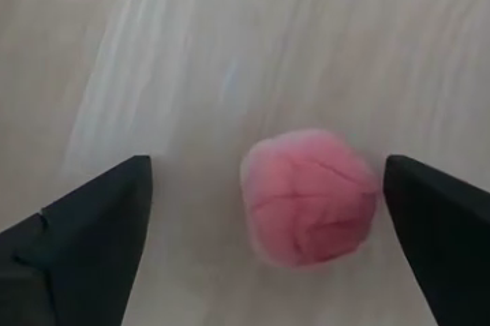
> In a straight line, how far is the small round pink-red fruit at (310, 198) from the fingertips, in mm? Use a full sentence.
Measured at the fingertips, my distance to the small round pink-red fruit at (310, 198) is 13 mm.
